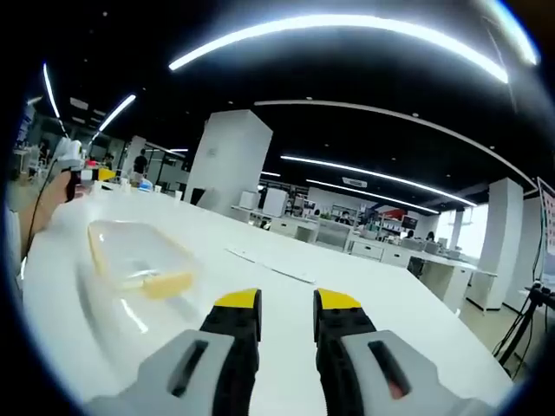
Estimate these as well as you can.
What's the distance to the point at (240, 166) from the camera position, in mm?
About 3342 millimetres
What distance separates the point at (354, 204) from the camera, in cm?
About 468.4 centimetres
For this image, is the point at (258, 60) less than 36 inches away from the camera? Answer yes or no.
No
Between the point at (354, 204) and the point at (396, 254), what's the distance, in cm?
About 279.6 centimetres
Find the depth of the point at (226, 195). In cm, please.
About 316.2 centimetres
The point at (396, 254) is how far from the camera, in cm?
About 201.1 centimetres
